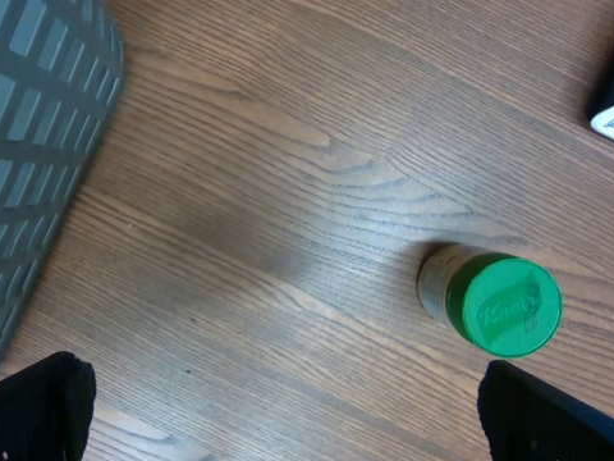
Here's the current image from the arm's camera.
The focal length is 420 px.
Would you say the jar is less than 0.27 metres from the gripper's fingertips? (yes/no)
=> Yes
